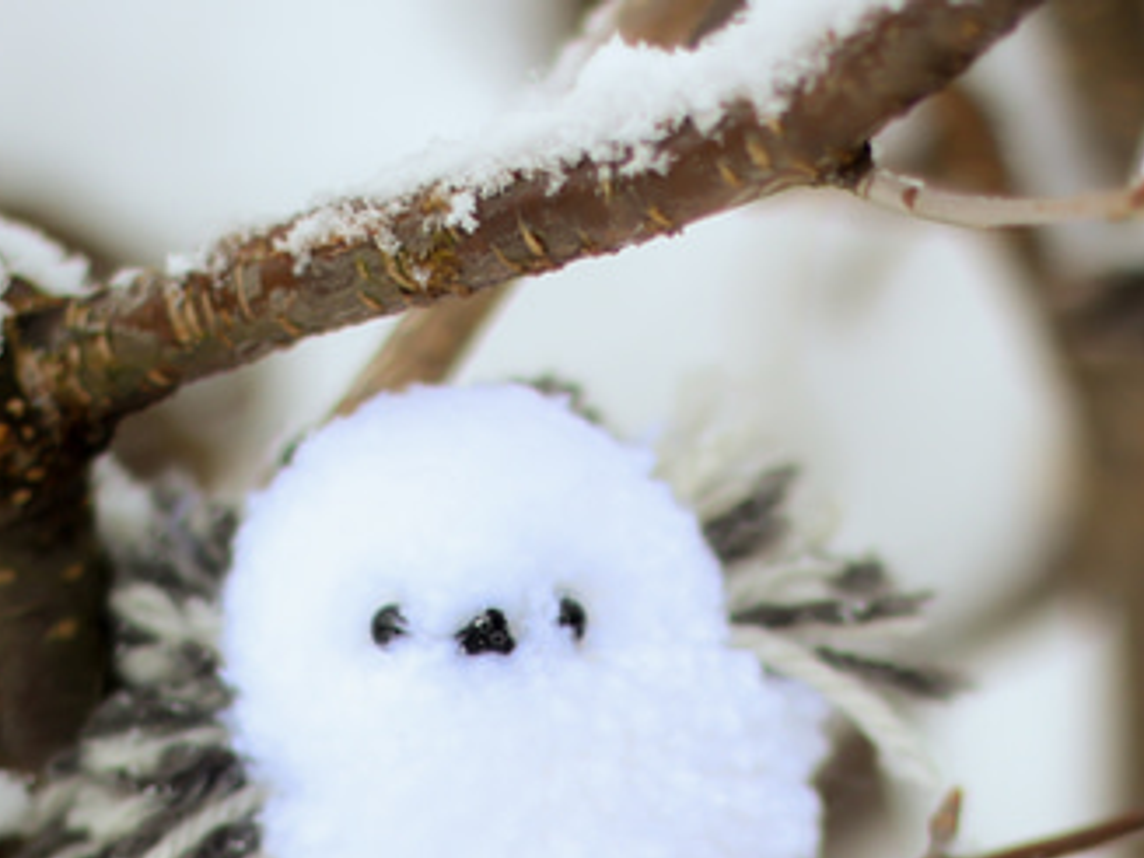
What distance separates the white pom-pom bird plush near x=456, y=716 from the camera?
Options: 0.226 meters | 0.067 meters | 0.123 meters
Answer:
0.226 meters
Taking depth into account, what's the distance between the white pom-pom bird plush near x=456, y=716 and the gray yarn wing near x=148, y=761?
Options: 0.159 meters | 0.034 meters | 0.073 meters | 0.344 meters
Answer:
0.034 meters
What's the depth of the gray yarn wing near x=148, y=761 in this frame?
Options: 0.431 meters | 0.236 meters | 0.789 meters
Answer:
0.236 meters
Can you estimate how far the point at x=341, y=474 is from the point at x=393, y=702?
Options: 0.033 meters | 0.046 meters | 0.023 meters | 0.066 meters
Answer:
0.023 meters
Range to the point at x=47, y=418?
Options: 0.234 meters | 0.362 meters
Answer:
0.234 meters
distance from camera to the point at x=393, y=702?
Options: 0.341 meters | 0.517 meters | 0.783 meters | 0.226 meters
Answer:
0.226 meters
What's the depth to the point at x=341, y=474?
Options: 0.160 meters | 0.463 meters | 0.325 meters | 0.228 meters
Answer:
0.228 meters
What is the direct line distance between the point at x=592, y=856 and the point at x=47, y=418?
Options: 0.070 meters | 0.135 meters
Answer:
0.070 meters
